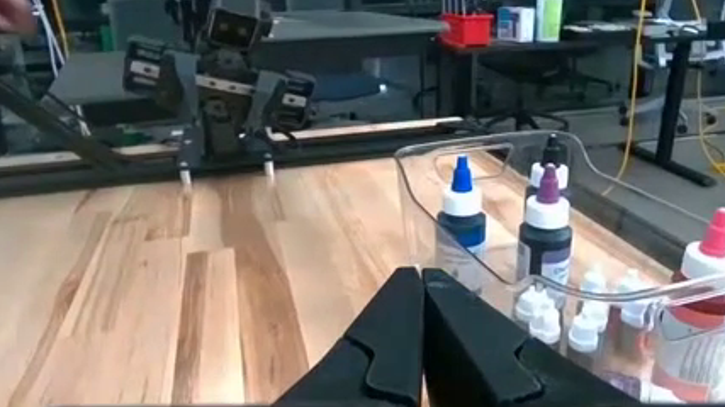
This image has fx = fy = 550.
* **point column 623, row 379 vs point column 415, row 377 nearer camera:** point column 415, row 377
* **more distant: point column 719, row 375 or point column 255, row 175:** point column 255, row 175
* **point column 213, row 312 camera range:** 43.3 cm
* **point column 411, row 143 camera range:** 80.5 cm
